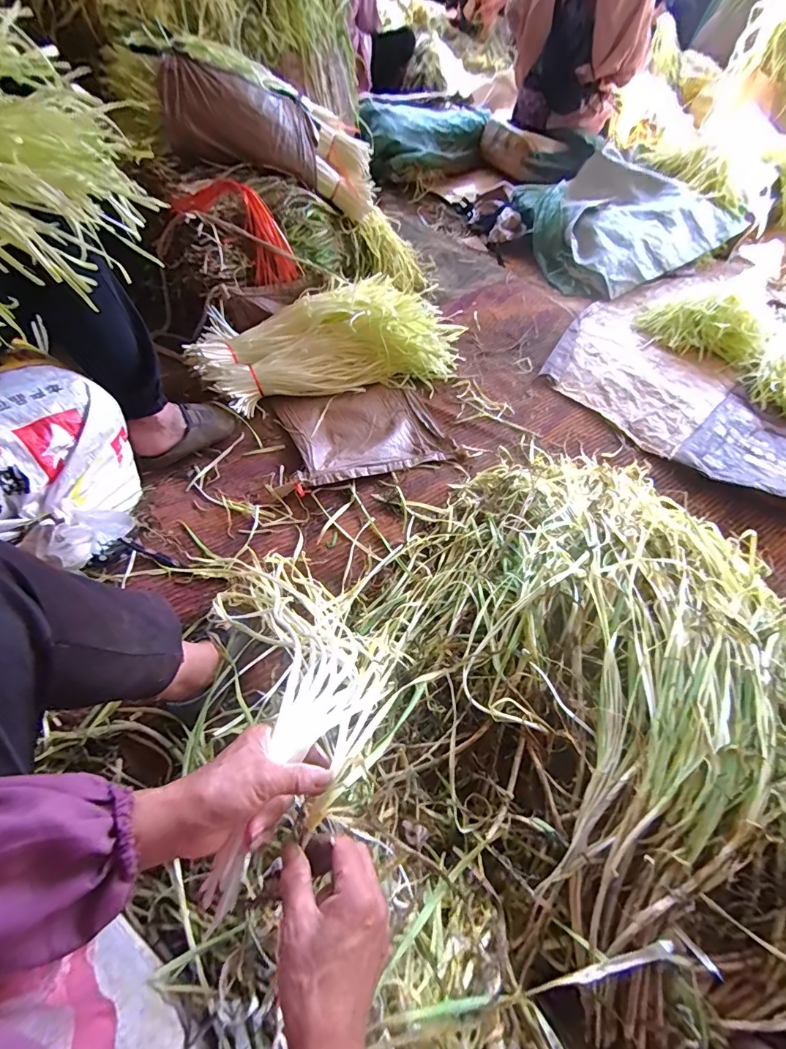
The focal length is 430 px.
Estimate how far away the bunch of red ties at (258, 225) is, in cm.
98.6
